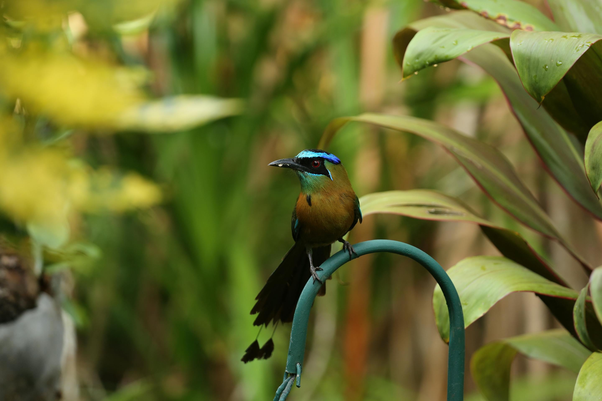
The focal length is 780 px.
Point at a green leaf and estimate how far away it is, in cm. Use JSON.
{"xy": [475, 166], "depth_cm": 99.6}
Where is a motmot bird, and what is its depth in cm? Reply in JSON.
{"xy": [309, 235], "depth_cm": 84.3}
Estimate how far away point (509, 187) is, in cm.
101.8
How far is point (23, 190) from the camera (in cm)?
89.8
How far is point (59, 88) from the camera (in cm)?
97.5
